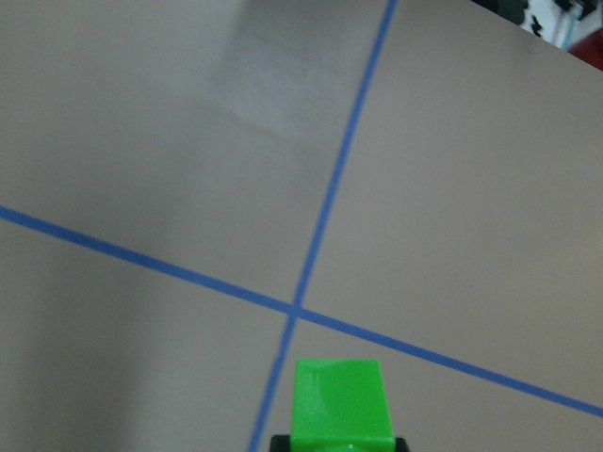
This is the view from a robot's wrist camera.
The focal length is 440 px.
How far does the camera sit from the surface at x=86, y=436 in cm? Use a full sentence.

In camera coordinates, the surface at x=86, y=436 has a depth of 36.8 cm.

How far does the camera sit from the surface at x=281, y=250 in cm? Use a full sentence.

In camera coordinates, the surface at x=281, y=250 has a depth of 42.2 cm.

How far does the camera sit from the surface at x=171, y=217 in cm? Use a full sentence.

In camera coordinates, the surface at x=171, y=217 has a depth of 40.4 cm.

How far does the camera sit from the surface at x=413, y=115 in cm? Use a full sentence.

In camera coordinates, the surface at x=413, y=115 has a depth of 47.0 cm.

